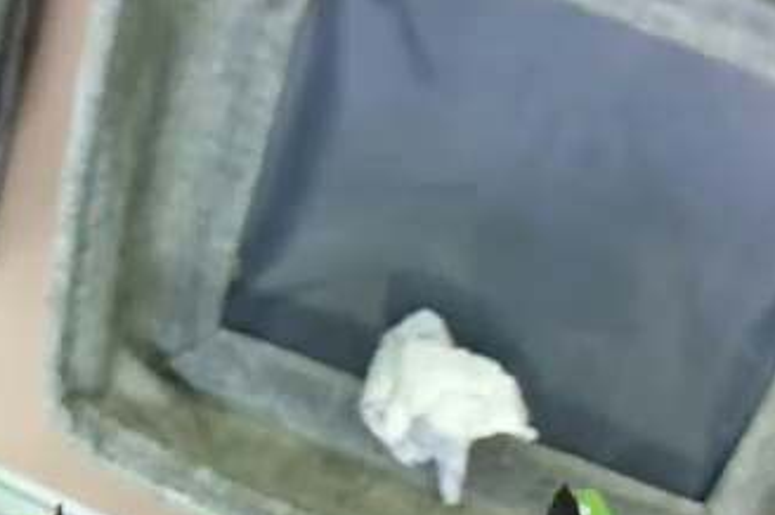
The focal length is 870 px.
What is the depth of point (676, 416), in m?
0.298
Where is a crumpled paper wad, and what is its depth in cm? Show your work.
Position in the image: (443, 400)
Edge pixels: (392, 454), (488, 358)
Size in pixels = sqrt((488 - 392)^2 + (454 - 358)^2) = 136 px
Real size ≈ 4.9 cm
Depth = focal length * real size / size in pixels = 870 * 4.9 / 136 = 31.3 cm
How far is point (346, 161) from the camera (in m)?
0.303
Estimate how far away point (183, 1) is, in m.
0.274
